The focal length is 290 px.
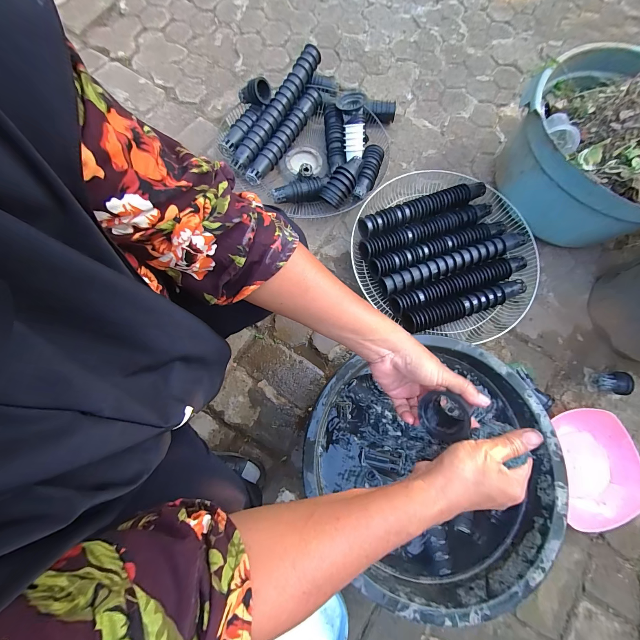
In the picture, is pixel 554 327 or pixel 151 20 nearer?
pixel 554 327

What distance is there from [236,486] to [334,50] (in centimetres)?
117.8

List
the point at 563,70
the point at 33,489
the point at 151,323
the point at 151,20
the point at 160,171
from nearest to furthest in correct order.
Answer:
the point at 33,489 < the point at 160,171 < the point at 151,323 < the point at 563,70 < the point at 151,20

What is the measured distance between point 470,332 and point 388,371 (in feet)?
1.515

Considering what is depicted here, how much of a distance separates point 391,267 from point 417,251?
0.076 m

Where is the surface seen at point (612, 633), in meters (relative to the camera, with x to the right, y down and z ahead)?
(0.584, 0.626, 0.575)

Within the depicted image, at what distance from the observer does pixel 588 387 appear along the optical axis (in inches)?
27.07

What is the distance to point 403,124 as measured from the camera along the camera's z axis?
2.783 feet

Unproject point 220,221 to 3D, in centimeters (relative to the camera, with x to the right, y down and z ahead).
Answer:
(-8.3, -8.2, 23.9)

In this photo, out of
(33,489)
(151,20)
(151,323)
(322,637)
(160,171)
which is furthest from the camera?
(151,20)

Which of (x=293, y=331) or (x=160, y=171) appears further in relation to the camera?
(x=293, y=331)

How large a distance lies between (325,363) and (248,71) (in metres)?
0.909

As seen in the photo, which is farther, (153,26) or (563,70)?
(153,26)

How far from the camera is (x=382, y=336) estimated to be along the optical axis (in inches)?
12.13

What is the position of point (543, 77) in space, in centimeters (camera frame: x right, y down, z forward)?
(45.0, -48.7, 57.9)

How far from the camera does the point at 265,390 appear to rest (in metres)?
0.657

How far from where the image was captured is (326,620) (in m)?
0.520

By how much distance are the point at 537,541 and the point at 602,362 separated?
484 mm

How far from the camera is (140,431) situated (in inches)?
9.08

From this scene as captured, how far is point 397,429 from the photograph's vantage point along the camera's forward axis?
0.519 meters

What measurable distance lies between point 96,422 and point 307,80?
949mm

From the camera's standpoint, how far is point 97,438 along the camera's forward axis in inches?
7.53

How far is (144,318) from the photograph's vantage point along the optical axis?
0.224m
